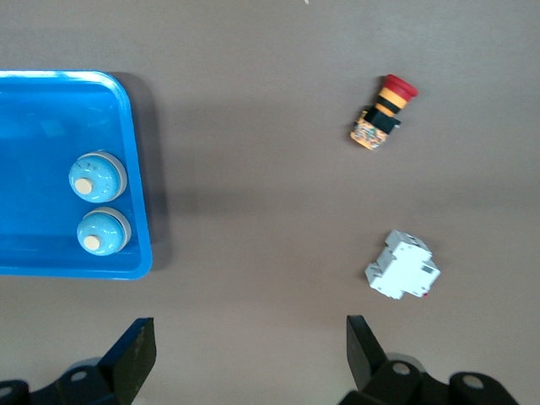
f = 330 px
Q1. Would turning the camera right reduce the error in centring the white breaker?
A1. yes

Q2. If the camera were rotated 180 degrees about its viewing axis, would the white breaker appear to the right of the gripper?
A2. no

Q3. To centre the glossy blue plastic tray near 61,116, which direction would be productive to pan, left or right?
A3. left

